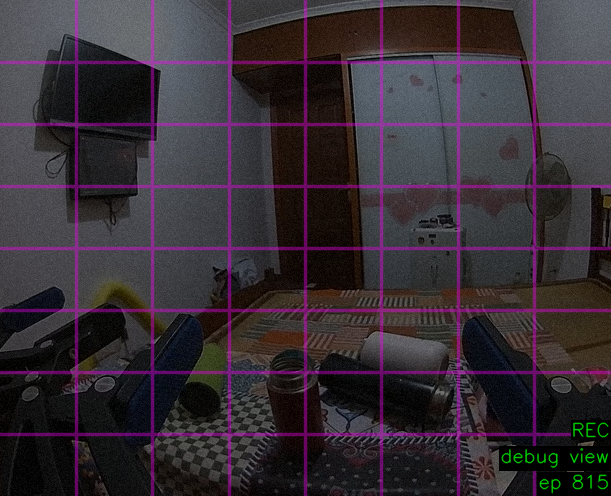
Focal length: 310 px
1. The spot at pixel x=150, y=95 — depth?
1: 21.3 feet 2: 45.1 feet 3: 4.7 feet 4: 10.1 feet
3
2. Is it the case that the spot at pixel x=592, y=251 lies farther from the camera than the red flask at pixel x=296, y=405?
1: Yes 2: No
1
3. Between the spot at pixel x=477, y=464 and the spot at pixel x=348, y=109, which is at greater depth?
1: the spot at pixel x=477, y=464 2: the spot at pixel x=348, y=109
2
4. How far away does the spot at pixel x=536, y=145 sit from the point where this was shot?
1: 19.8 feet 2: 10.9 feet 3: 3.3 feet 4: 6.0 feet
4
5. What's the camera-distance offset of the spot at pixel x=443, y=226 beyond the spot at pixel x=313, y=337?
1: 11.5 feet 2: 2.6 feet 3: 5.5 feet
2
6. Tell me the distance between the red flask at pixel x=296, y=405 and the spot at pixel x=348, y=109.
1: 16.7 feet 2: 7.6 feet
2
